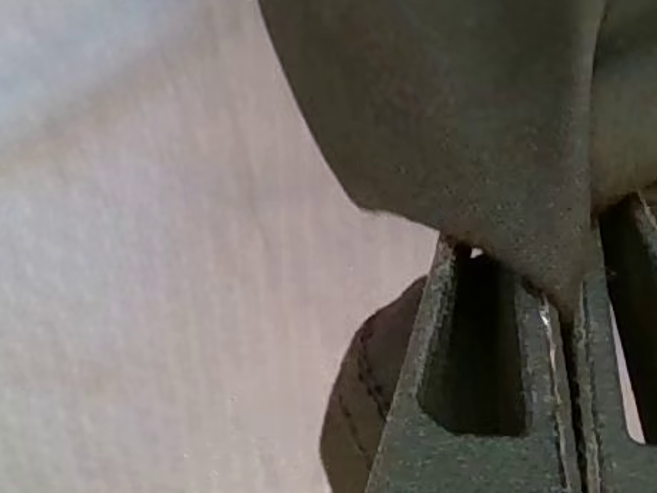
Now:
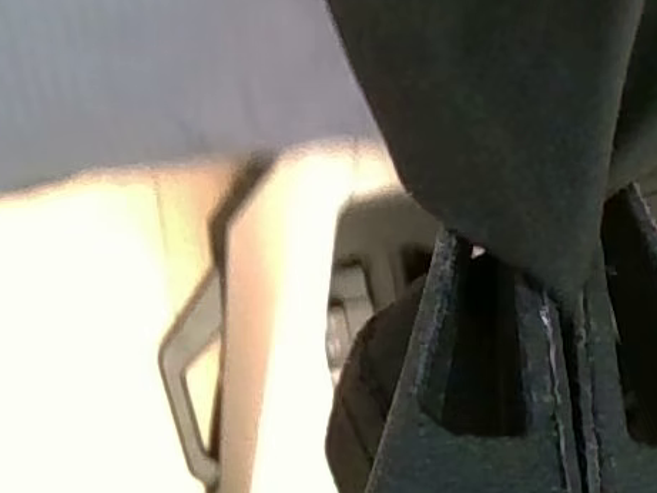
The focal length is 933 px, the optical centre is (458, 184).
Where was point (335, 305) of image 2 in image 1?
out of view
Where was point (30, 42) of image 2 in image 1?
out of view
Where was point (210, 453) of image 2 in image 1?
out of view
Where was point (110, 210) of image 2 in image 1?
out of view
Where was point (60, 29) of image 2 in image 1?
out of view
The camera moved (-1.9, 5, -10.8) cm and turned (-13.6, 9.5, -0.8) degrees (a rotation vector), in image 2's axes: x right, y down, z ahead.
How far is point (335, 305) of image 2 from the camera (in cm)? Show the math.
Same point in image 1: out of view, so can't triangulate
Depth ≈ 74.5 cm
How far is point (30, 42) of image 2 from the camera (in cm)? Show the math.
Same point in image 1: out of view, so can't triangulate
Depth ≈ 33.6 cm
